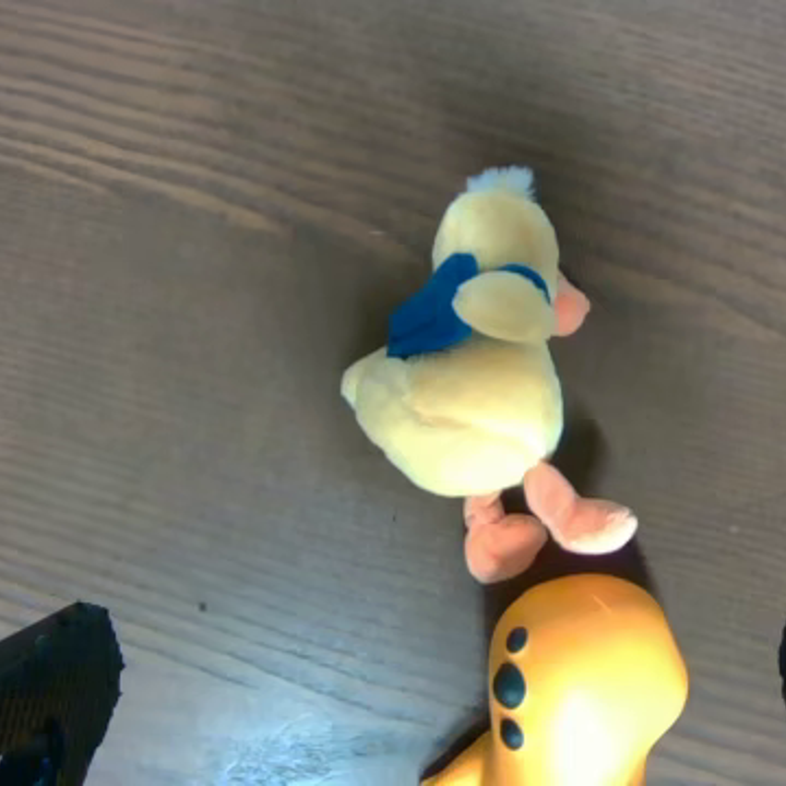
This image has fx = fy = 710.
[request] Seen from the wrist camera, if the arm fetches the yellow toy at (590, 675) and brings it back to the gripper's starting point, is the trip back a move to the left? Return JSON.
[reply] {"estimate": "yes"}
[request] Relative to the yellow toy, does the gripper go away from or toward it when sliding slightly right in the camera's view? Return JSON.
[reply] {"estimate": "toward"}
